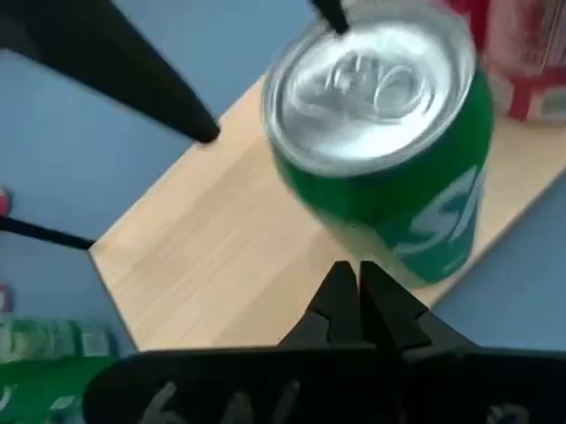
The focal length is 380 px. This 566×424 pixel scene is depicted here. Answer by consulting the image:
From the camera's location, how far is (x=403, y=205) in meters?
0.094

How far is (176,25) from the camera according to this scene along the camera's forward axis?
0.431 m

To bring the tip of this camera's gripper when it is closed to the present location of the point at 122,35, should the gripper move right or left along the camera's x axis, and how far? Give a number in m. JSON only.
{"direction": "left", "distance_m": 0.057}

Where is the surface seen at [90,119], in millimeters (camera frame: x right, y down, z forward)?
(-207, -100, 433)

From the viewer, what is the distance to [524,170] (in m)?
0.182

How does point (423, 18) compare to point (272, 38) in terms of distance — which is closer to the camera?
point (423, 18)

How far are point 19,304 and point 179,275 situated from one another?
0.713ft

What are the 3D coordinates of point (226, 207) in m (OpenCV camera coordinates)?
(-0.036, -0.003, 0.254)

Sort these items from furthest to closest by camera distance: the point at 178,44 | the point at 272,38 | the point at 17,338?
the point at 178,44 → the point at 272,38 → the point at 17,338

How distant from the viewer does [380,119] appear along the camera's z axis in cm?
9.1

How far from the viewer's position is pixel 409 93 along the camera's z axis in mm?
88

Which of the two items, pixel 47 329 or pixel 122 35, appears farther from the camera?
pixel 47 329

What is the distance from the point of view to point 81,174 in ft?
1.325

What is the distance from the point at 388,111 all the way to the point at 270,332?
154mm

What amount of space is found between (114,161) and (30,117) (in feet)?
0.593

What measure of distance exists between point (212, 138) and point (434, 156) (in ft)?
0.186

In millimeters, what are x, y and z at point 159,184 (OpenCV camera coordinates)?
(-88, -20, 287)

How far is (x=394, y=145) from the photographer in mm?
87

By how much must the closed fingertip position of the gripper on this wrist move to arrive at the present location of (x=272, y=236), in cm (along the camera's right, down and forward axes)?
(-2.7, -0.5, 12.4)

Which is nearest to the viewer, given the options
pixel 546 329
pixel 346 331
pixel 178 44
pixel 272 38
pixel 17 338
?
pixel 346 331

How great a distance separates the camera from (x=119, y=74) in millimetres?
91

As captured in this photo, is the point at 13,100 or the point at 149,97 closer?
the point at 149,97

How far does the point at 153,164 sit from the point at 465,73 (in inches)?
12.74

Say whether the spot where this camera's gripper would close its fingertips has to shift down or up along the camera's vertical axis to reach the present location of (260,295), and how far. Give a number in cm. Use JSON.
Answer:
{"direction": "down", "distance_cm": 2.9}

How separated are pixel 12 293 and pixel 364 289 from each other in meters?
0.406

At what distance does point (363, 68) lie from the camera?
95 millimetres

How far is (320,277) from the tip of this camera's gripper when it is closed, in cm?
10.3
